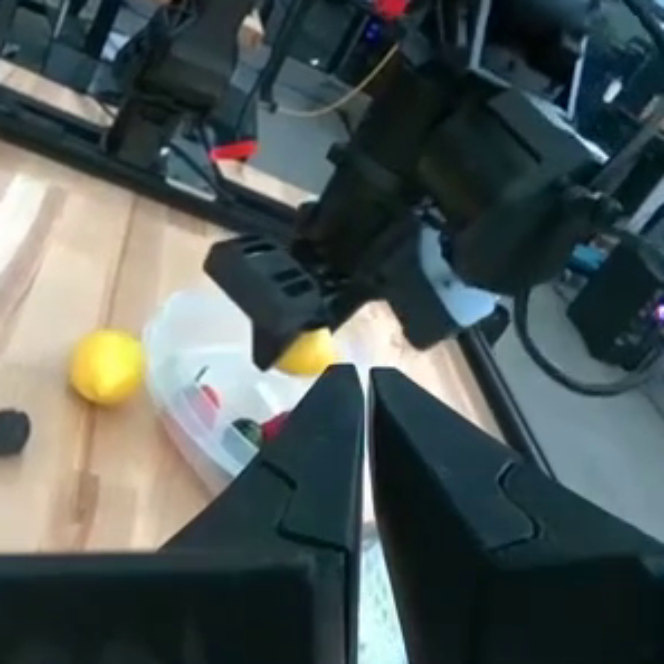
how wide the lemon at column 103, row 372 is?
Around 0.039 metres
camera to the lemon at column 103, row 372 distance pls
Around 0.403 metres
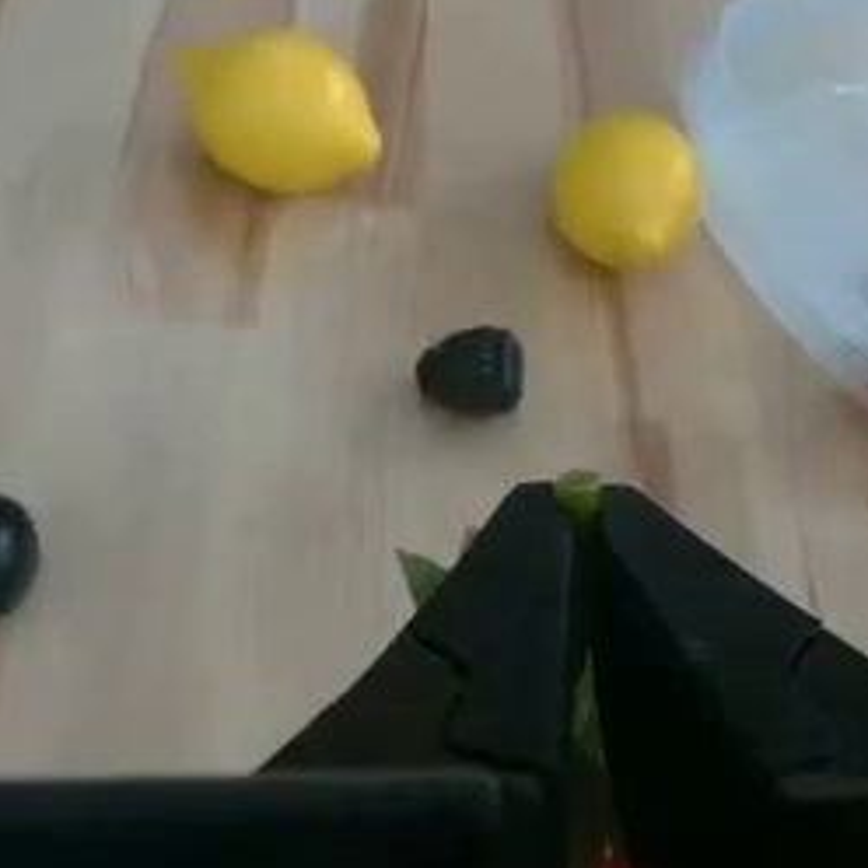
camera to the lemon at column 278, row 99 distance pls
Around 0.300 metres
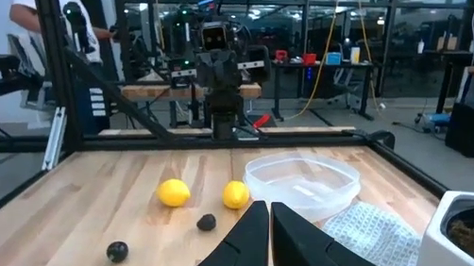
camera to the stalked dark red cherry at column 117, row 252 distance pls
Around 0.364 metres
